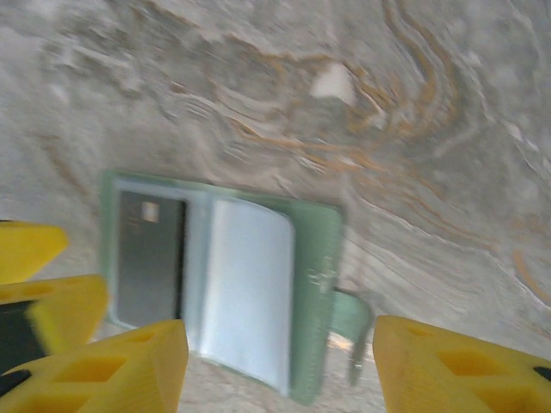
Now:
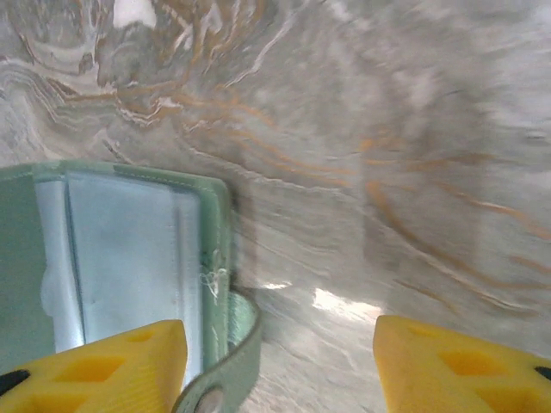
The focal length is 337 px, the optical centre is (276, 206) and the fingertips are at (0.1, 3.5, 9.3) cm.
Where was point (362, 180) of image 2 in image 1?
[509, 249]
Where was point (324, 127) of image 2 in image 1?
[485, 207]
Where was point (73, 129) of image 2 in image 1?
[243, 161]
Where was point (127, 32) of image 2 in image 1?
[323, 102]
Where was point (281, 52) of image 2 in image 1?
[462, 149]
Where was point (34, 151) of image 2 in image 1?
[194, 170]
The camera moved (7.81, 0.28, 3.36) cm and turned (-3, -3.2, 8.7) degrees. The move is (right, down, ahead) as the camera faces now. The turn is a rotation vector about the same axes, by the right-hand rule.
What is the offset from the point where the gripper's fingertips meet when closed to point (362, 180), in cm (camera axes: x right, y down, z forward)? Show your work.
Same point in image 1: (509, 249)
Lens distortion: small
Without the rotation = (509, 249) rotated by (3, 3.2, -8.7) degrees = (540, 194)
Disparity in x = 540 - 362 = 178 px
Pixels from centre = 540 - 276 = 264 px
Depth = (focal length * move right - pixels from centre * move ahead) / disparity = (337 * 7.81 - 264 * 3.36) / 178 = (2631.97 - 887.04) / 178 = 1744.93 / 178 = 9.8 cm
Right of the camera = (x - centre x) * depth / focal length = (362 - 276) * 9.8 / 337 = 2.5 cm
Down from the camera = (y - centre y) * depth / focal length = (180 - 206) * 9.8 / 337 = -0.8 cm
From the fingertips = (right, down, depth) - fingertips = (2.5, -0.8, 9.8) - (0.1, 3.5, 9.3) = (2.4, -4.3, 0.5) cm
If I closed now, would that point be between the fingertips? no
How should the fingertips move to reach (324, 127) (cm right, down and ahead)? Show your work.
Same point in image 1: (485, 207)
Lens distortion: small
Without the rotation = (485, 207) rotated by (3, 3.2, -8.7) degrees = (509, 155)
Disparity in x = 509 - 324 = 185 px
Pixels from centre = 509 - 276 = 233 px
Depth = (focal length * move right - pixels from centre * move ahead) / disparity = (337 * 7.81 - 233 * 3.36) / 185 = (2631.97 - 782.88) / 185 = 1849.09 / 185 = 10.0 cm
Right of the camera = (x - centre x) * depth / focal length = (324 - 276) * 10.0 / 337 = 1.4 cm
Down from the camera = (y - centre y) * depth / focal length = (127 - 206) * 10.0 / 337 = -2.3 cm
From the fingertips = (right, down, depth) - fingertips = (1.4, -2.3, 10.0) - (0.1, 3.5, 9.3) = (1.3, -5.8, 0.7) cm
If I closed now, would that point be between the fingertips? no
